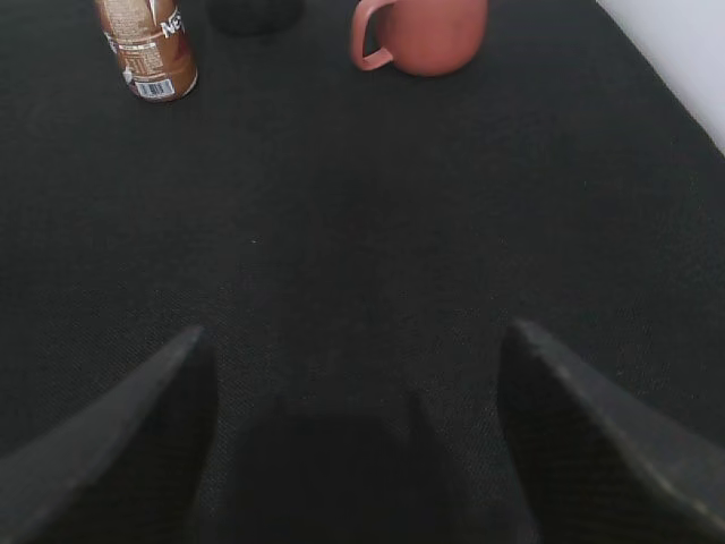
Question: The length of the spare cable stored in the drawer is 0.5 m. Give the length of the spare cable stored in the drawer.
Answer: The spare cable stored in the drawer is 0.5 m long.

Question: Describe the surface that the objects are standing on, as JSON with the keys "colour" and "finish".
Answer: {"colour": "black", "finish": "matte, finely textured"}

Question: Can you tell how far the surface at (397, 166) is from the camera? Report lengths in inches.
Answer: 14.1 in

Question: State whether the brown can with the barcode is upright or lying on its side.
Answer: Standing upright

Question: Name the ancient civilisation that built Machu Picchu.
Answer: Machu Picchu was built by the Inca civilisation in the 15th century.

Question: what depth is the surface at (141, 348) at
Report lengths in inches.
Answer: 11.0 in

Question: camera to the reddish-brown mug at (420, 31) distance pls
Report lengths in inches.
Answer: 14.7 in

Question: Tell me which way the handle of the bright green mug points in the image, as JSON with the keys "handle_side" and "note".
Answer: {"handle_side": "left", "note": "The mug is reddish, not bright green."}

